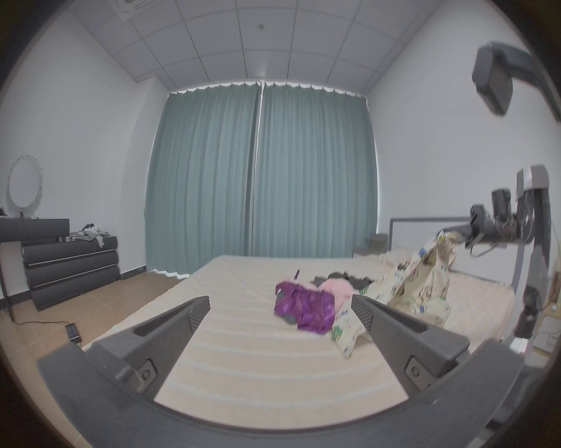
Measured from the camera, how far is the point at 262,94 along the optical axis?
5.734ft

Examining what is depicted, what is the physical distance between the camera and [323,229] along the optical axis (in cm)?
184.4

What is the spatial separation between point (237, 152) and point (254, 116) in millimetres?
571

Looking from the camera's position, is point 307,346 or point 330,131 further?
point 330,131

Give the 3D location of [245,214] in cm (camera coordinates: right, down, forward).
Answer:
(-40.3, -11.0, 178.7)

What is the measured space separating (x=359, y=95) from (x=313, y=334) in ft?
10.037

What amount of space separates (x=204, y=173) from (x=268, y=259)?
134.8 cm

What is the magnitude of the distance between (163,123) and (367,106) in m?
3.218

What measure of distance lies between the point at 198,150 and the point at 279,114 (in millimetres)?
1180

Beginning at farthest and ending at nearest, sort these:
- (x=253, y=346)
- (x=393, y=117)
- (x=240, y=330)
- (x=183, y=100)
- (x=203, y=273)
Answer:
(x=183, y=100)
(x=393, y=117)
(x=203, y=273)
(x=240, y=330)
(x=253, y=346)

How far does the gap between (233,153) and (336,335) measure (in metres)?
2.004

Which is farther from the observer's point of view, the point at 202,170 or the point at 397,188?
the point at 202,170

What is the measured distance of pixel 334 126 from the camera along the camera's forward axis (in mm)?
1821

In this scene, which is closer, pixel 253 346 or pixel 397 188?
pixel 253 346

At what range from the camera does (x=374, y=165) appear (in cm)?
187.1

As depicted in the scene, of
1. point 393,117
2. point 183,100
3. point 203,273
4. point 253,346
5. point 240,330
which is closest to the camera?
point 253,346

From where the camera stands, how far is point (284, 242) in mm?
1815

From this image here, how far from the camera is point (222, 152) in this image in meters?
1.754

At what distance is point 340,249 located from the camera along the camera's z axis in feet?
6.137

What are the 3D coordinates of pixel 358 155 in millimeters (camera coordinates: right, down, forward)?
(1106, -953, 1856)

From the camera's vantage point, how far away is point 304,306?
1.661ft

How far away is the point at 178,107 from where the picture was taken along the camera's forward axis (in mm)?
1686

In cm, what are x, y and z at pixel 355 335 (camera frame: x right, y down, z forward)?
(22.3, 32.8, 35.1)
